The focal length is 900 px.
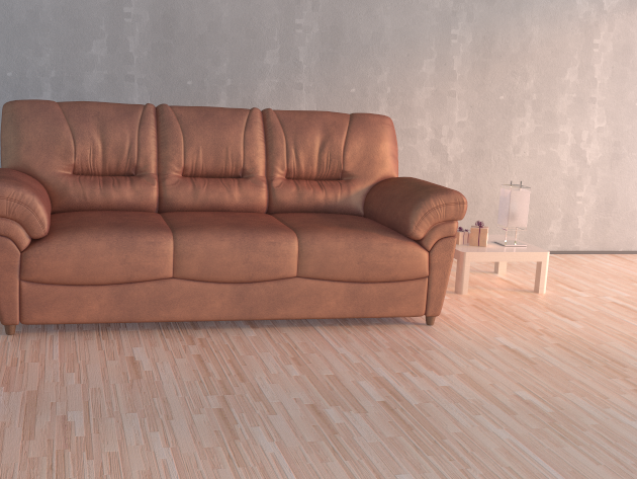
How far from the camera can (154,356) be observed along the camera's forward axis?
3.59 m

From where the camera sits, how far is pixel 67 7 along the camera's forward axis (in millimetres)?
5197

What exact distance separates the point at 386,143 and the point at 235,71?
1.24 m

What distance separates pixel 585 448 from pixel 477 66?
3553 millimetres

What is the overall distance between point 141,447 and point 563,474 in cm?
128

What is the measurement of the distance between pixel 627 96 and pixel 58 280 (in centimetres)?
431

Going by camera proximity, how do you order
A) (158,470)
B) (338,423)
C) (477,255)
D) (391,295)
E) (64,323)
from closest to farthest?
1. (158,470)
2. (338,423)
3. (64,323)
4. (391,295)
5. (477,255)

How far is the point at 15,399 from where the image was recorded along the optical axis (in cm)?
305

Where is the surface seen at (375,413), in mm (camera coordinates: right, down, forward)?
(198, 605, 3122)

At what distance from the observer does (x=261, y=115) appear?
15.5 ft

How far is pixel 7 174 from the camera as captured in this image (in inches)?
154

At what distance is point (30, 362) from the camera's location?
344 cm

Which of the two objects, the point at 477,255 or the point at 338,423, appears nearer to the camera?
the point at 338,423

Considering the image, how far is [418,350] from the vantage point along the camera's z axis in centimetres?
389

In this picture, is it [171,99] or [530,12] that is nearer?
[171,99]

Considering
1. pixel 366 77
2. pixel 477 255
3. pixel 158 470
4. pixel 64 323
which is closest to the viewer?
pixel 158 470

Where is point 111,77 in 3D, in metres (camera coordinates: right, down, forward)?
(-1.24, -0.97, 5.34)

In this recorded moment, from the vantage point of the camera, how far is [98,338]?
379cm

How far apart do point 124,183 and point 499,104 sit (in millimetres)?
2825

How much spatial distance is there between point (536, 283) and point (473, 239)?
434mm

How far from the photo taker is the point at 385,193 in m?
4.56

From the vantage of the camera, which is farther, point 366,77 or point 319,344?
point 366,77

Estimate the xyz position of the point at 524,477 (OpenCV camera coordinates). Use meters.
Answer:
(0.61, 0.71, 2.68)
